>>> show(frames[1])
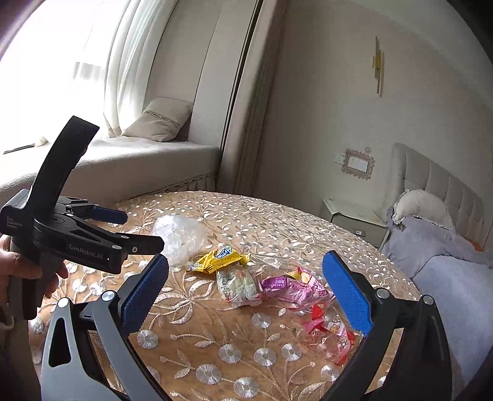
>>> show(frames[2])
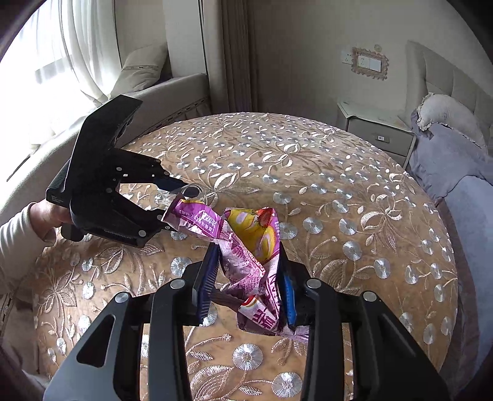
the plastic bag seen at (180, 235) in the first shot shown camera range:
25.7 cm.
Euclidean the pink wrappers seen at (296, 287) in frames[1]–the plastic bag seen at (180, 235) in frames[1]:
17.9 cm.
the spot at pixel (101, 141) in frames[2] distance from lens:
10.0 cm.
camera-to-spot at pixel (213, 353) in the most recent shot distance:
12.0 cm.
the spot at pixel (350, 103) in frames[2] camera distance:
101.2 cm.
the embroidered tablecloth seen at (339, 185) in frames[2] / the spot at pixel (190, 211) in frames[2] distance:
22.4 cm.
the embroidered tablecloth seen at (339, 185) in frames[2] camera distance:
26.1 cm.
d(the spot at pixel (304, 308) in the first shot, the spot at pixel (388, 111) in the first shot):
163.6 cm.
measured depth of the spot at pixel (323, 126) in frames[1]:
126.8 cm.
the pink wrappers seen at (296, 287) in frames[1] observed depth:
23.9 cm.
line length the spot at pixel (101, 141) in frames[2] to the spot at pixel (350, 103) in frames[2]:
138.1 cm.
